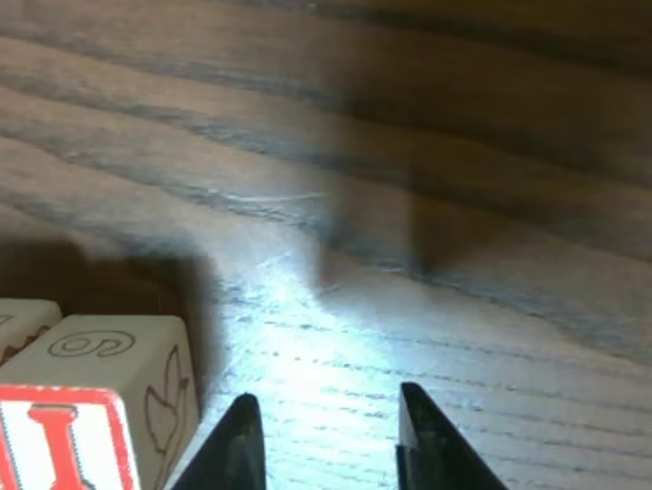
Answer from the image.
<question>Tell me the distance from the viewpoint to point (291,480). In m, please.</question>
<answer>0.135m</answer>
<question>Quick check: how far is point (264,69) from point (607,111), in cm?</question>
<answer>6.3cm</answer>
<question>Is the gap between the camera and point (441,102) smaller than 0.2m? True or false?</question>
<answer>True</answer>
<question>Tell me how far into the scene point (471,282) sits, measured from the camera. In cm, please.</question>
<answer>11.4cm</answer>
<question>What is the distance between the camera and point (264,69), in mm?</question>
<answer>107mm</answer>
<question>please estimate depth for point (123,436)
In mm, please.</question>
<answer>101mm</answer>
